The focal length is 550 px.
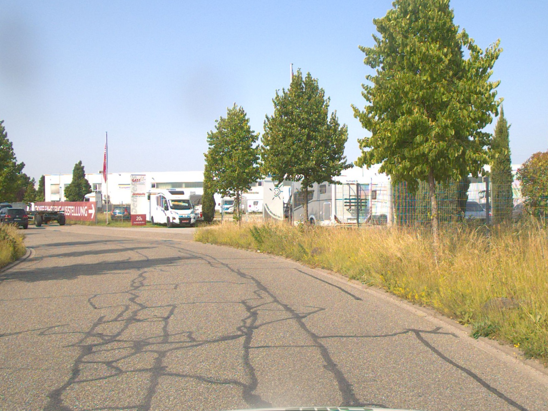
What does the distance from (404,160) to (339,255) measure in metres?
3.36

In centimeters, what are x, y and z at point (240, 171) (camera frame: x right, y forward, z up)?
(-142, 2356, 136)

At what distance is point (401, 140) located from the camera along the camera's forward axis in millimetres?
10602

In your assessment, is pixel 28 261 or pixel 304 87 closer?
pixel 28 261

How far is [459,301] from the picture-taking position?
719cm

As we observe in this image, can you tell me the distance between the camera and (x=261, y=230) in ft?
61.5

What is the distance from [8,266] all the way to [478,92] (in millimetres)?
12336

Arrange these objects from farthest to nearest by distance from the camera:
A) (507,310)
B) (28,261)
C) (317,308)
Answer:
(28,261) → (317,308) → (507,310)

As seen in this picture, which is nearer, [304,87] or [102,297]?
[102,297]

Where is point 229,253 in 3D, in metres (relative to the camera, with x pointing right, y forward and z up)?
(-1.37, 17.31, -1.42)

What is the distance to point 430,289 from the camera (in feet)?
27.4

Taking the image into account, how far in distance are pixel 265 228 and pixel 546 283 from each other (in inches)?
509

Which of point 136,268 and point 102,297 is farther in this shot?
point 136,268

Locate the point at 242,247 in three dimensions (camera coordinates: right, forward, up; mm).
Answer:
(-1103, 19673, -1431)

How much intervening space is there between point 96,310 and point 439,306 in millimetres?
4882

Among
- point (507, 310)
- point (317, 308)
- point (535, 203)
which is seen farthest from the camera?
point (535, 203)

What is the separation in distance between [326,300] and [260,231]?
34.5 feet

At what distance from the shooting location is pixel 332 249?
43.5ft

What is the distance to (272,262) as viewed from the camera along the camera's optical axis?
47.0 feet

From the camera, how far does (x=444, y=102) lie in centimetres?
998

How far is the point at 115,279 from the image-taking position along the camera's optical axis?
1139cm

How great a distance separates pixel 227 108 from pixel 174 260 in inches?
447

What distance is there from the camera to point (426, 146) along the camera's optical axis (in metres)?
9.65
